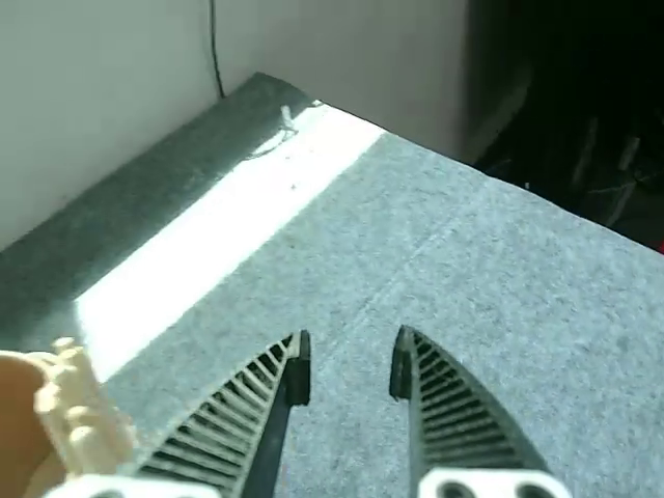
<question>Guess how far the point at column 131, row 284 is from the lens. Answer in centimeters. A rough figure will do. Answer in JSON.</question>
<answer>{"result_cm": 39}</answer>
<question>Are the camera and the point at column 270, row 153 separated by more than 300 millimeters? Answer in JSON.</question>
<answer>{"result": true}</answer>
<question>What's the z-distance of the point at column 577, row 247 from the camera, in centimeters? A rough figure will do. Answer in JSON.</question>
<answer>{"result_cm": 39}</answer>
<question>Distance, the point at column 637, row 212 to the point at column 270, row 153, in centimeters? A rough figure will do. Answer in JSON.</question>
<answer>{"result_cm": 124}</answer>
